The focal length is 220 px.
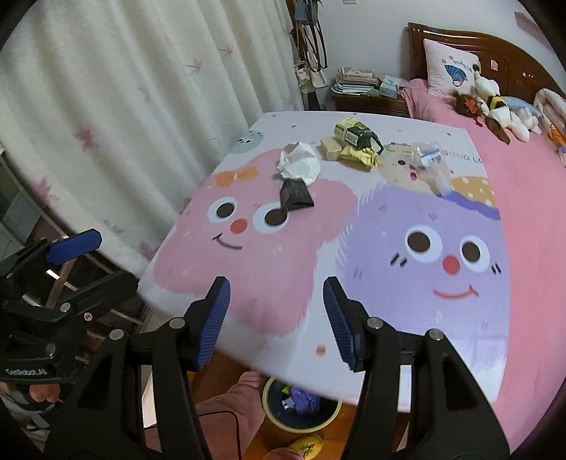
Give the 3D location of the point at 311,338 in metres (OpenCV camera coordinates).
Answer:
(0.042, 0.145, 0.243)

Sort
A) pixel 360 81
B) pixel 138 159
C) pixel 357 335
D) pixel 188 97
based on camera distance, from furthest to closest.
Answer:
1. pixel 360 81
2. pixel 188 97
3. pixel 138 159
4. pixel 357 335

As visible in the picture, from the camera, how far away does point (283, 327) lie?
0.261m

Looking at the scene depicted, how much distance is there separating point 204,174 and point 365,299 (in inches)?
22.40

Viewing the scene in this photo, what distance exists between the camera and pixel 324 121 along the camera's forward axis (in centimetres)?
55.4

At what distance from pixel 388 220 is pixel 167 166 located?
0.500m

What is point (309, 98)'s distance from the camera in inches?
52.71

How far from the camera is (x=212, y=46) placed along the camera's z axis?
454 mm

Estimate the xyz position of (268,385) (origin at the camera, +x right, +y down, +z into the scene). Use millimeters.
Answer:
(-26, 482, 513)

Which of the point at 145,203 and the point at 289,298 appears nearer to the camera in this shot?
the point at 289,298

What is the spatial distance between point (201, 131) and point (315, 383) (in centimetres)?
60.7

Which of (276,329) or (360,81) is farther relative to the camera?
(360,81)

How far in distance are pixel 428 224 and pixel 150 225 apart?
586 mm

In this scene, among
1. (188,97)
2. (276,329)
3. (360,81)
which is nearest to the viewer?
(276,329)

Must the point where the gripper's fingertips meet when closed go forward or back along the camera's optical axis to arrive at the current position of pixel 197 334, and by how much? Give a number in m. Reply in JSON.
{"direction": "back", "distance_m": 0.059}

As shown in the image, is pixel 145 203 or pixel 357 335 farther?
pixel 145 203

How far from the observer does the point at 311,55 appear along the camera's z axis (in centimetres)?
97.8

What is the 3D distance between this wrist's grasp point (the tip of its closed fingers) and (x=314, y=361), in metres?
0.169

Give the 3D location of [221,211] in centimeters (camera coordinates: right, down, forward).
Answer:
(-11.1, -2.2, 42.6)

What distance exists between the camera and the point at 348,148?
396 mm

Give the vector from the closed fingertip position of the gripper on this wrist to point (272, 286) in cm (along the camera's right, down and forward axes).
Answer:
(-0.8, 5.5, 17.3)

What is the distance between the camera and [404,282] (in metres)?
0.250

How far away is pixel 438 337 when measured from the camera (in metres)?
0.058

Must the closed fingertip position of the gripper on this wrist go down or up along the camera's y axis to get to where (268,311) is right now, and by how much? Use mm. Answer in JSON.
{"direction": "down", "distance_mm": 85}

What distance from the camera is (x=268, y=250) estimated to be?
1.119ft

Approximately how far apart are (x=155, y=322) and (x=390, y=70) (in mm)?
1937

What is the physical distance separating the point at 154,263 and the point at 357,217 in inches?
15.52
